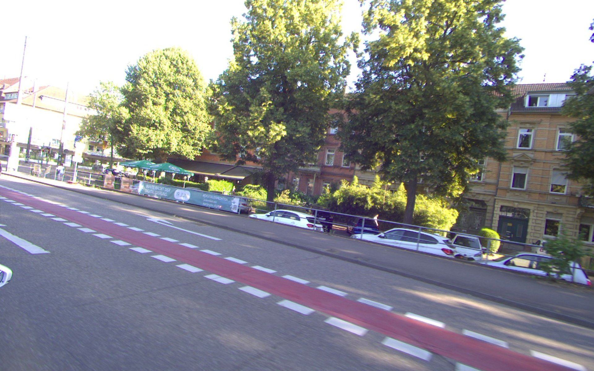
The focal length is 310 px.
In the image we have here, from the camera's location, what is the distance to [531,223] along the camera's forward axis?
26160 mm

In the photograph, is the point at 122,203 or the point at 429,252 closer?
the point at 429,252

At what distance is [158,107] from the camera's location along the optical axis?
37.2m

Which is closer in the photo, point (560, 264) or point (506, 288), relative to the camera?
point (506, 288)

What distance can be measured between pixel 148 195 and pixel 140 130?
22.8 metres

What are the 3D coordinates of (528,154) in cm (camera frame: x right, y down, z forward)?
(2000, -333, 2651)

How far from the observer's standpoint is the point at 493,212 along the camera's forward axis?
27615 mm

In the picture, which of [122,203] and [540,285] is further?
[122,203]

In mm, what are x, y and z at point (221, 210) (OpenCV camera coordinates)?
(-3860, 815, 15252)

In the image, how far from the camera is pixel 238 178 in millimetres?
37712

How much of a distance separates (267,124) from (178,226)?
1039 cm

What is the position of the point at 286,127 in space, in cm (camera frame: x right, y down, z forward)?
(-74, -394, 1875)

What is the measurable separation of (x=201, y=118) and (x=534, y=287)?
41.4m

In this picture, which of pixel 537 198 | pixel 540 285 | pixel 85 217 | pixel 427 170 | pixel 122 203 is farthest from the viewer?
pixel 537 198

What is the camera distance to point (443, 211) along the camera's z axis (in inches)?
932

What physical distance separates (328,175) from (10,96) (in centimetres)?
7639

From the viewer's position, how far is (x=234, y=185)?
127 feet

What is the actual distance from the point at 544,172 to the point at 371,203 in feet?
49.2

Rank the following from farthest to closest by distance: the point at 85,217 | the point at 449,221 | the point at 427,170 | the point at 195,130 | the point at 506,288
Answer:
1. the point at 195,130
2. the point at 449,221
3. the point at 427,170
4. the point at 85,217
5. the point at 506,288

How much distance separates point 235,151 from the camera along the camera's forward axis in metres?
20.7

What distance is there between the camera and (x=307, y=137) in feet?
69.7

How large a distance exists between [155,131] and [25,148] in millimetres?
46559

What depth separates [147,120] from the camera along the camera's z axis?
121 ft
